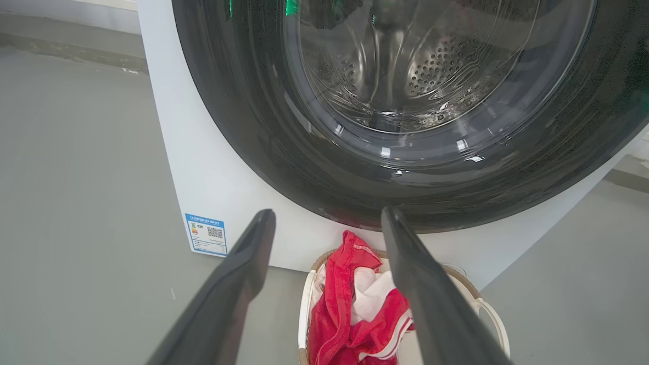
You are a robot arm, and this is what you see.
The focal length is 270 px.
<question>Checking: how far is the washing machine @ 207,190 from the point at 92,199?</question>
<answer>0.441 m</answer>
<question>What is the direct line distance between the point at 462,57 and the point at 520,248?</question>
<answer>0.354 m</answer>
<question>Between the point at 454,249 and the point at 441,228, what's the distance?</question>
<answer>0.120 m</answer>
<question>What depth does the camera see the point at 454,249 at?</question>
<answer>0.475 m</answer>
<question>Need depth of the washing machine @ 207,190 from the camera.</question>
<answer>0.466 m</answer>
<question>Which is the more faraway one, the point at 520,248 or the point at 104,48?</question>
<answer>the point at 104,48</answer>
